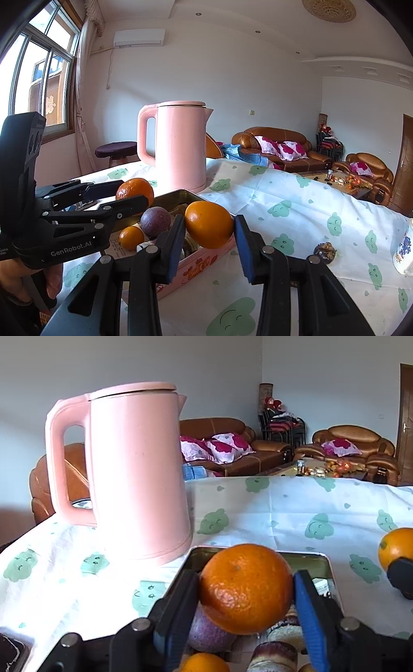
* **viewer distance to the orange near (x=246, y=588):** 0.10 m
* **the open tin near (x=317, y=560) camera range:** 0.24 m
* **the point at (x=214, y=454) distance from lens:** 2.67 m
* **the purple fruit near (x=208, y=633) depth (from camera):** 0.17 m
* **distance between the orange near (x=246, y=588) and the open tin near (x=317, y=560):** 0.17 m
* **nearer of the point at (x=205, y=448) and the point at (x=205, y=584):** The point at (x=205, y=584)
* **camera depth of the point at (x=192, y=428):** 2.97 m
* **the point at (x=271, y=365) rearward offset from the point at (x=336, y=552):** 3.88 m
